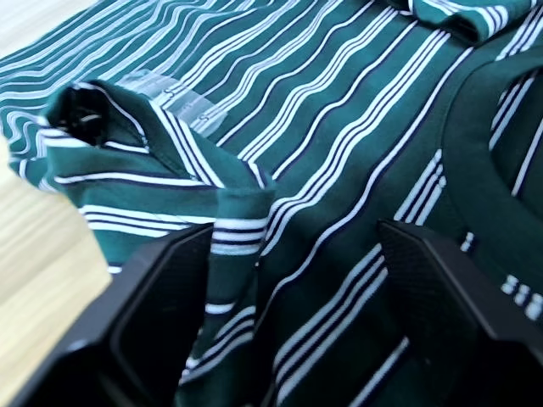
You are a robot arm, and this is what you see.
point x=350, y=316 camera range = 9.5 centimeters
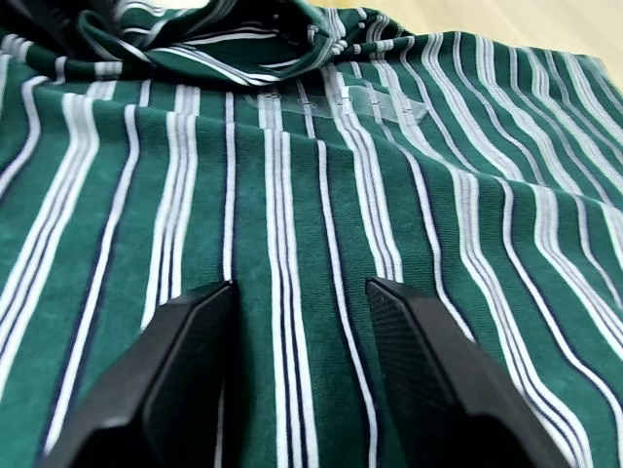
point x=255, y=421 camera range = 8.2 centimeters
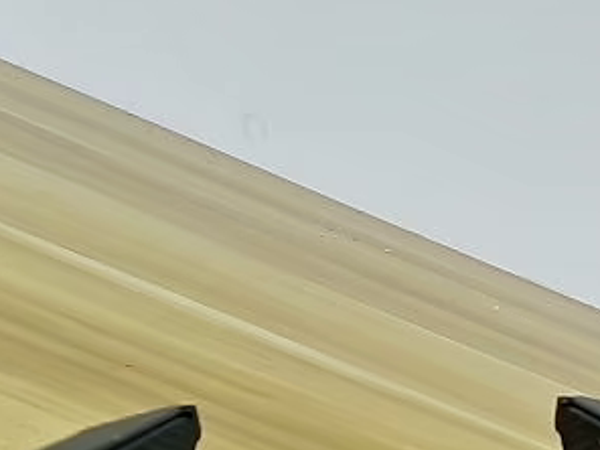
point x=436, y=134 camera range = 61.4 centimeters
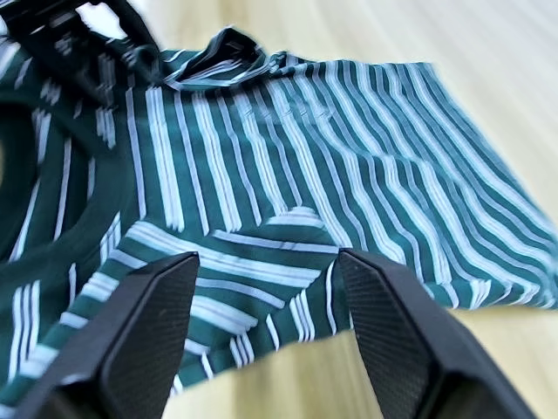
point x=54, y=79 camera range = 19.4 centimeters
